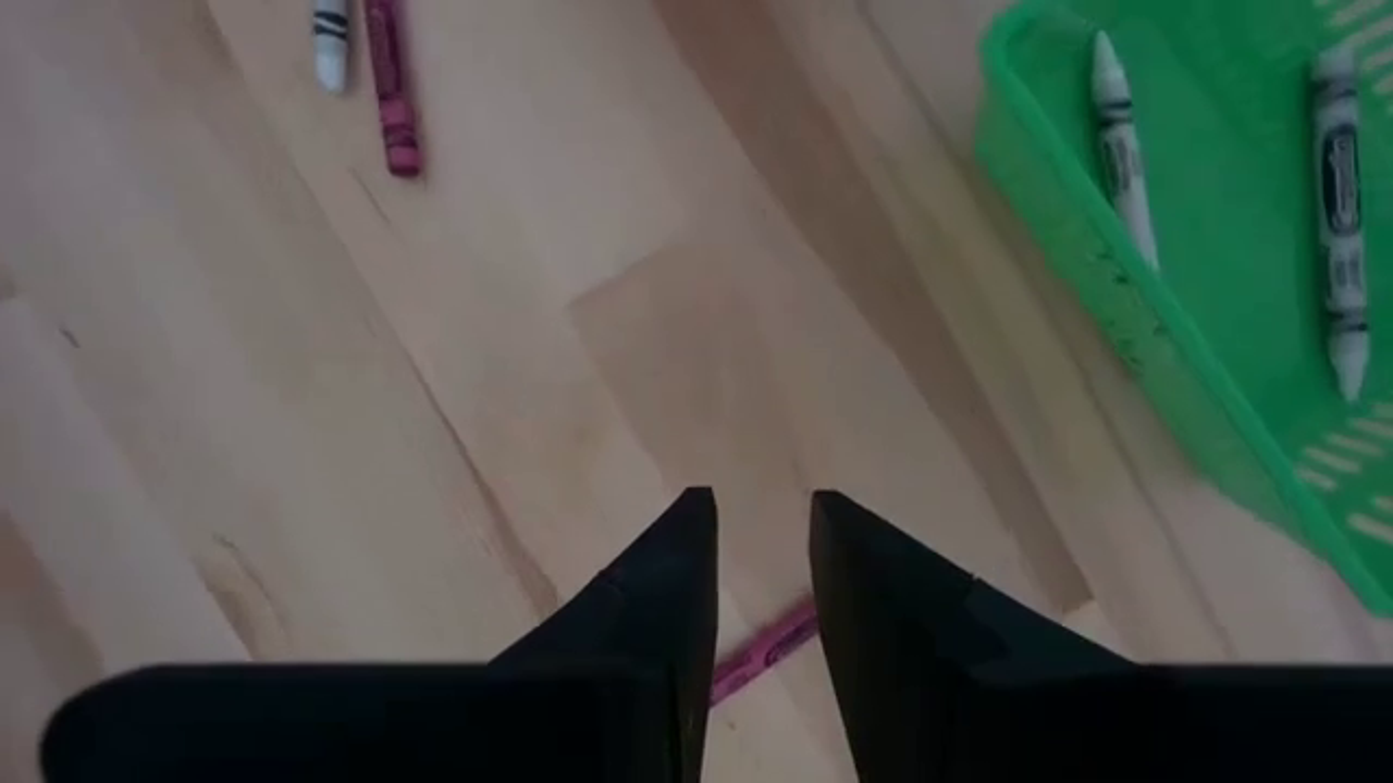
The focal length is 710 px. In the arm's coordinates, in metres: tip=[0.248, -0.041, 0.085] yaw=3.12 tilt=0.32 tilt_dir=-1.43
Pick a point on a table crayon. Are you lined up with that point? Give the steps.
Table crayon: at (760, 644)
Spot straight below the gripper: (758, 445)
Gap right in the picture ≈ 0.001 m
Gap up in the picture ≈ -0.060 m
Picture right, in the arm's axes = (cos(yaw), sin(yaw)) = (cos(3.12), sin(3.12)) = (-1.000, 0.022)
Picture up, in the arm's axes = (-sin(yaw), cos(yaw)) = (-0.022, -1.000)
Move = gap right * picture right + gap up * picture up = 0.001 * (-1.000, 0.022) + (-0.060) * (-0.022, -1.000) = (0.000, 0.060) m
Goal = tip + move = (0.248, -0.041) + (0.000, 0.060) = (0.248, 0.019) m
Distance to move = sqrt(0.000^2 + 0.060^2) = 0.060 m
Lined up (within 0.02 m)? 0.060 >= 0.02, so no
